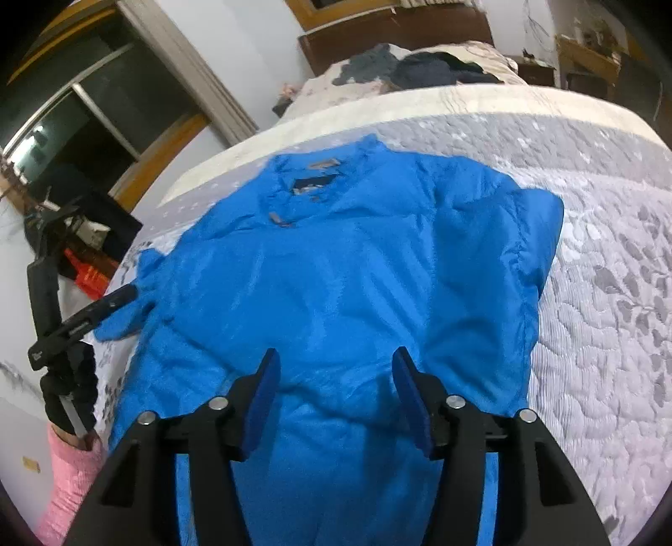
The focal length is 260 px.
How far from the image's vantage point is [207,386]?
201 mm

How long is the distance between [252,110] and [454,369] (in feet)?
8.459

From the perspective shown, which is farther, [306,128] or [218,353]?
[306,128]

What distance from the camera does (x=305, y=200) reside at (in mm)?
281

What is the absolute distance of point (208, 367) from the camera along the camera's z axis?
0.696 feet

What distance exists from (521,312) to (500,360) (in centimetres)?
2.7

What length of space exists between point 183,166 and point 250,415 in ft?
6.459

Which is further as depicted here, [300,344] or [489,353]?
[300,344]

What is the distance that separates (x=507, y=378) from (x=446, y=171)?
179 millimetres

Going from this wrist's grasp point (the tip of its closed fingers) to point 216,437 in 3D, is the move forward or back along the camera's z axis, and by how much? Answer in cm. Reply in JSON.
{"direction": "back", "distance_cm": 7.1}

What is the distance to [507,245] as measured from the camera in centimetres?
11.8

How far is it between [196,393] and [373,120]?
0.454 m

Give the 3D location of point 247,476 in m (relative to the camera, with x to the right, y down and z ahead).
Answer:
(-0.063, 0.134, 0.138)

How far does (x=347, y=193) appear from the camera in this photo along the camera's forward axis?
247mm

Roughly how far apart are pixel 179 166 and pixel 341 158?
1.733 metres

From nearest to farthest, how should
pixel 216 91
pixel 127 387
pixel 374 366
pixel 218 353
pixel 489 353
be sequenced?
pixel 489 353 < pixel 374 366 < pixel 218 353 < pixel 127 387 < pixel 216 91

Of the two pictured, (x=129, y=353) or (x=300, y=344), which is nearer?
(x=300, y=344)

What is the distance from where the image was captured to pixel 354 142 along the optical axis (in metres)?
0.303

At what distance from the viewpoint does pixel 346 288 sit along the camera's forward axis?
0.173m

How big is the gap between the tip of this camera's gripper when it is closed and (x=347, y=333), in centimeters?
3.0

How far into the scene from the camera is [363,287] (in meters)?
0.170

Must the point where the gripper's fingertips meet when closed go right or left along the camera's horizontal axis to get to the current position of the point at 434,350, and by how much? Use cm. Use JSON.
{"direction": "right", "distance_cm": 5.3}

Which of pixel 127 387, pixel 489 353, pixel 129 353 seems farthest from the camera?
pixel 129 353

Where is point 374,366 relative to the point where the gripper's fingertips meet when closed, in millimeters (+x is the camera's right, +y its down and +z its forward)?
(21, 9, 11)

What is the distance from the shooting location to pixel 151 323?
296 millimetres

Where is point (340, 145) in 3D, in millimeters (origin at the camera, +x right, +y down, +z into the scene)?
(6, -197, 321)

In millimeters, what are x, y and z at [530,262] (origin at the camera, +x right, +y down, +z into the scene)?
(105, -13, 111)
